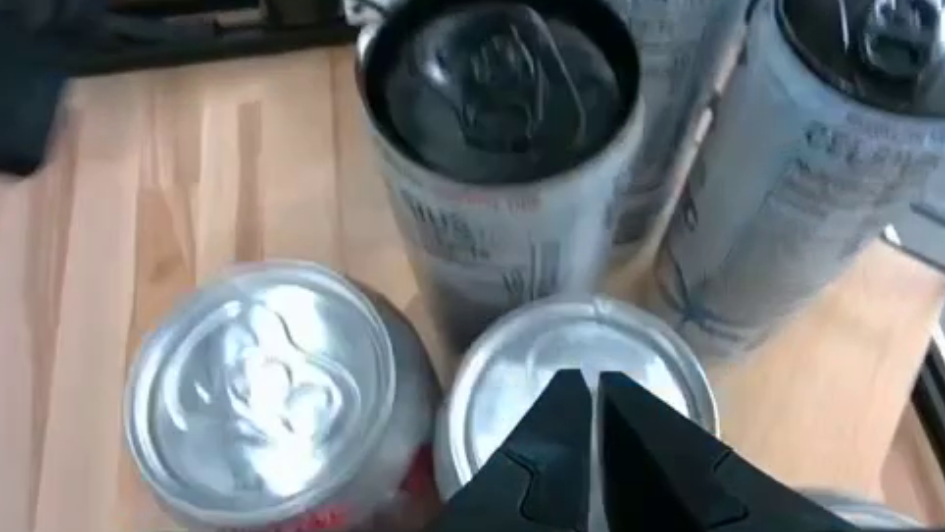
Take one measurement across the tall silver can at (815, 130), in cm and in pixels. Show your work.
Physical size ~ 5.1 cm
Opposite edges: (744, 55), (893, 213)
Apparent size = sqrt((893 - 744)**2 + (213 - 55)**2) = 217 px
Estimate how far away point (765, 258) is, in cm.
17.5
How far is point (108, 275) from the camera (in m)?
0.423
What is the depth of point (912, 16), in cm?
13.0
